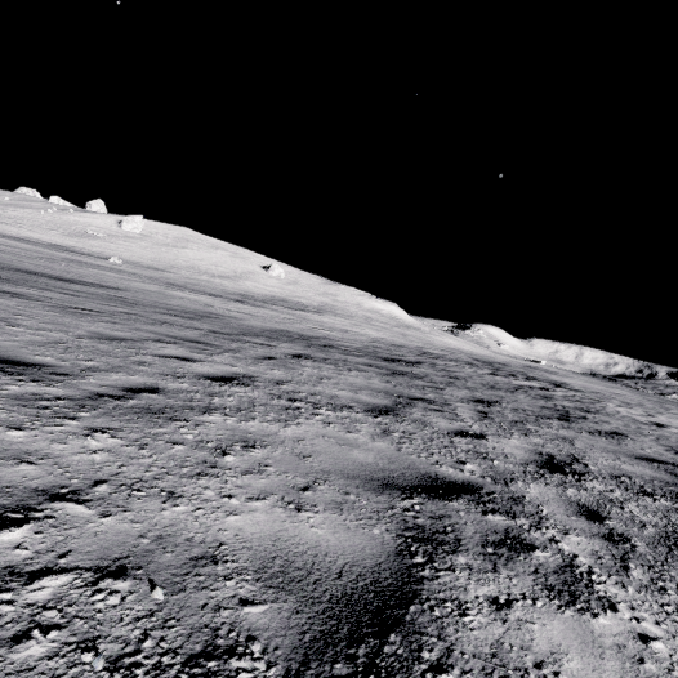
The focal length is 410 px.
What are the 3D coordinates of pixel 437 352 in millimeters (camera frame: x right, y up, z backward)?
(7096, -928, -29470)

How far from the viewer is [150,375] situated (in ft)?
15.1

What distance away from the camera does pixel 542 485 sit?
158 inches

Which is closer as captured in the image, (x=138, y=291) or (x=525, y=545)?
(x=525, y=545)

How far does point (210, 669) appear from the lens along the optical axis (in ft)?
4.29

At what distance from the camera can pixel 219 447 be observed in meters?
3.03

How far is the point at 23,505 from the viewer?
6.08ft

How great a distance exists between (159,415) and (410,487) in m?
2.05

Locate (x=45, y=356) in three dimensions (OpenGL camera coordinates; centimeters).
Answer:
(-303, -17, -437)

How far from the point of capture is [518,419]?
7.78 metres

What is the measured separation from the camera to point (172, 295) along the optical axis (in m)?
20.5

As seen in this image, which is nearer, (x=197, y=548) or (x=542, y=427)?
(x=197, y=548)

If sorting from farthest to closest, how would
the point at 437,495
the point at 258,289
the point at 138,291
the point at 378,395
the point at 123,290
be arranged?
the point at 258,289
the point at 138,291
the point at 123,290
the point at 378,395
the point at 437,495

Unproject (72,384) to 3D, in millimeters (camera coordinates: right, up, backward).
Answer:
(-2292, -387, -3645)

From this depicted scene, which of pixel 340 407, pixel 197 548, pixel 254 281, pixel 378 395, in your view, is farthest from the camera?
pixel 254 281

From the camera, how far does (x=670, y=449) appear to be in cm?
864

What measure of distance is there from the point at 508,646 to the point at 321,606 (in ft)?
2.51

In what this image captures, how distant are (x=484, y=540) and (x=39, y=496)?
7.82 ft

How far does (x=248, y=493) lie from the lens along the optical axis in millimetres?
2460

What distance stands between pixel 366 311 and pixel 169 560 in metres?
69.5

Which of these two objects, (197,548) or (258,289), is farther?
(258,289)

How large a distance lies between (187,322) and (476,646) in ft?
33.7

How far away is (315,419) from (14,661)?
130 inches
